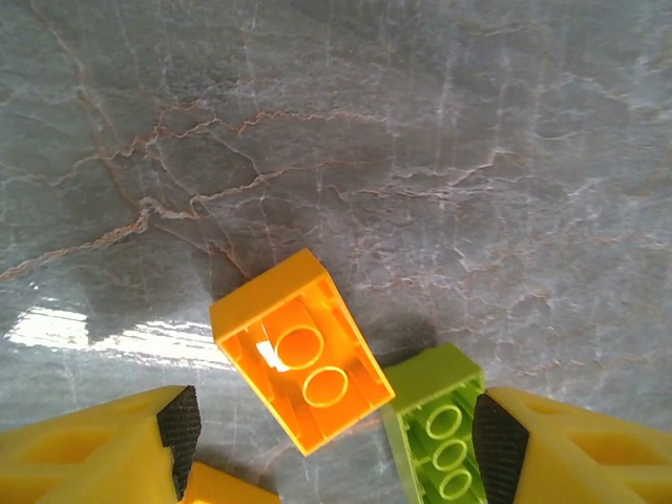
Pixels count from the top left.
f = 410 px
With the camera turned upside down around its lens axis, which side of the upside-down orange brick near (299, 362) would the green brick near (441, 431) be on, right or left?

left

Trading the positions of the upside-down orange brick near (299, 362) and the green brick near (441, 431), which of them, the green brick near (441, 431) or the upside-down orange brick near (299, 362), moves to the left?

the green brick

